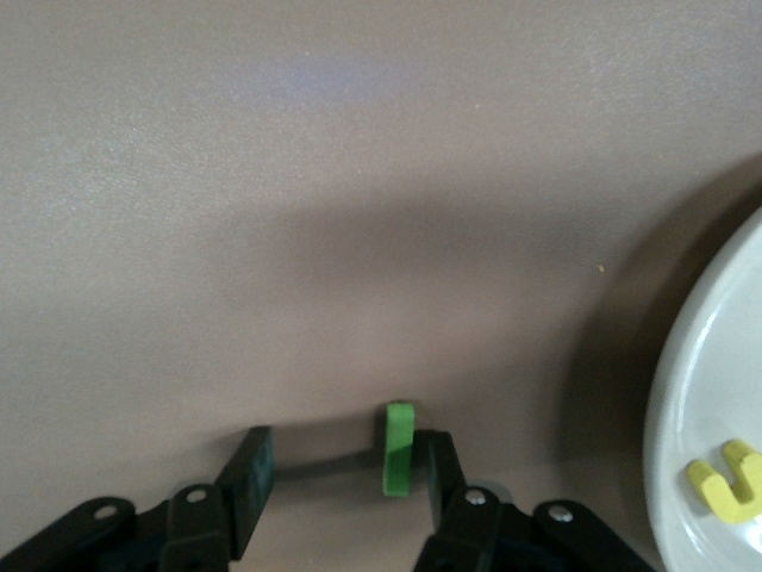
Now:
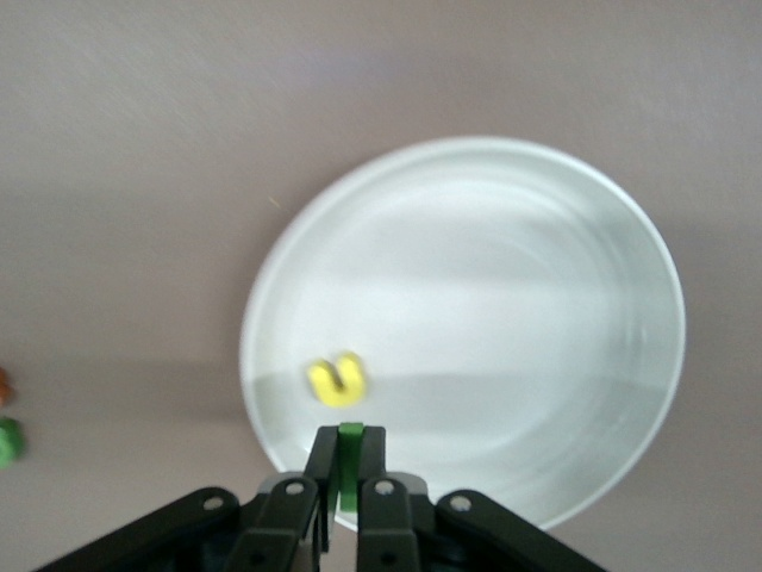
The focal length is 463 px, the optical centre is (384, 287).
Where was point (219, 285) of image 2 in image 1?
[545, 398]
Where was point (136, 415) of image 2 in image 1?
out of view
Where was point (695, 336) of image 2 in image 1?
out of view
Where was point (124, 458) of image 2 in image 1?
out of view
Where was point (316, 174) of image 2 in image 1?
[653, 217]
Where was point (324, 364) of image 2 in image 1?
[710, 467]
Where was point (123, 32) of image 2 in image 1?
[377, 101]
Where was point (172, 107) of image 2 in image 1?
[453, 181]
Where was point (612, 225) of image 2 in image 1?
out of view
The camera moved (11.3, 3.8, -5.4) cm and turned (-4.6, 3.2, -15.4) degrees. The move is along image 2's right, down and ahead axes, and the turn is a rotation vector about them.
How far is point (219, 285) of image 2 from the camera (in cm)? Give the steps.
Match in image 1: (545, 398)
Lens distortion: small
Without the rotation = (545, 398) rotated by (4.6, -3.2, 15.4) degrees = (485, 392)
Disparity in x = 485 - 219 = 266 px
Pixels from centre = 485 - 384 = 101 px
Depth = (focal length × move right - pixels from centre × move ahead) / disparity = (463 × 11.3 - 101 × (-5.4)) / 266 = (5231.9 - (-545.4)) / 266 = 5777.3 / 266 = 21.7 cm
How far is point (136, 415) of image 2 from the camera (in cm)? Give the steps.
Match in image 1: out of view, so can't triangulate
Depth ≈ 23.1 cm
